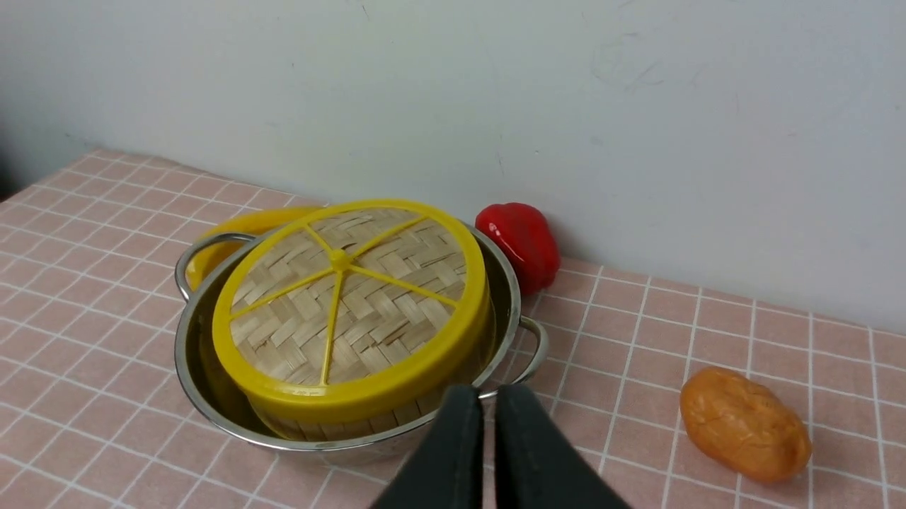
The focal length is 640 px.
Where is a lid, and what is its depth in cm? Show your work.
Pixel: (350, 309)
Edges: (214, 335), (486, 288)
Size in the image = √((486 − 214)² + (335 − 288)²) = 276 px
Real size ≈ 21.6 cm
Depth = focal length × real size ÷ size in the image = 640 × 21.6 ÷ 276 = 50.1 cm
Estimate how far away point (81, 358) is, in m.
0.625
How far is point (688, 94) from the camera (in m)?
0.518
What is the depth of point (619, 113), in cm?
55.5
